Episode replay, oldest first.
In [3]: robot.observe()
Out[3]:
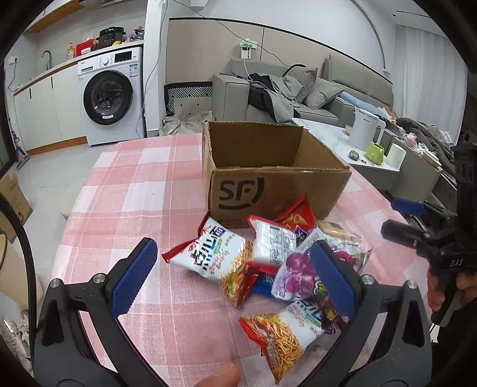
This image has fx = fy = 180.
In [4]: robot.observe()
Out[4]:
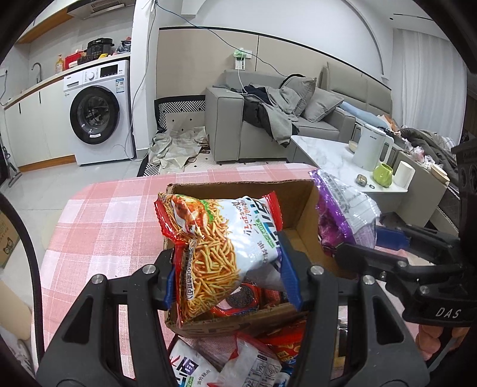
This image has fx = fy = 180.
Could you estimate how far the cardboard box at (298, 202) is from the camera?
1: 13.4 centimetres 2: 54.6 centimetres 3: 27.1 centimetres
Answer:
3
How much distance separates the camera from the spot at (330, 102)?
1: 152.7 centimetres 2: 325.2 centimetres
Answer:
1
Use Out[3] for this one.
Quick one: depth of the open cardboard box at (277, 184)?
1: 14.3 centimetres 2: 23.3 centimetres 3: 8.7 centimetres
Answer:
2
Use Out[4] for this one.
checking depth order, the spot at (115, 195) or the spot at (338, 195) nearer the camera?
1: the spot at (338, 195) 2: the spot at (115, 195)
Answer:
1
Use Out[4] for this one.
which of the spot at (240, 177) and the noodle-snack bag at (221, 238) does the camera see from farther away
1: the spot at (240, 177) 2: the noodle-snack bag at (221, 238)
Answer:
1
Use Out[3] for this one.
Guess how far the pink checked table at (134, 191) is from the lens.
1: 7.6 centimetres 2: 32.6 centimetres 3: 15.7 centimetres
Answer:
2
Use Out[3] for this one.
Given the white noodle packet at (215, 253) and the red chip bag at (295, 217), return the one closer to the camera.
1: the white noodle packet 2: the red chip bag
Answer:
1
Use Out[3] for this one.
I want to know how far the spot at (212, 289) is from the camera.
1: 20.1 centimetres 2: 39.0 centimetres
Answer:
1
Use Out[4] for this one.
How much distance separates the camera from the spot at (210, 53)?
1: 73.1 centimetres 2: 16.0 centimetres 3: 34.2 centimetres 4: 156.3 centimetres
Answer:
4
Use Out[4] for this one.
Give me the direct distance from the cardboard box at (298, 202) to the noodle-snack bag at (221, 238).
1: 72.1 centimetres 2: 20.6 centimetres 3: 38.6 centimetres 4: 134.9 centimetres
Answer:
2
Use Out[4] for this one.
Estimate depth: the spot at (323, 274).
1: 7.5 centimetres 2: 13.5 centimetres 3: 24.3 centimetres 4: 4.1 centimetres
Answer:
1
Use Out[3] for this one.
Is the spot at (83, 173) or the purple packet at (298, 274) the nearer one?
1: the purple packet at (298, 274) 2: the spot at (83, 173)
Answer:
1
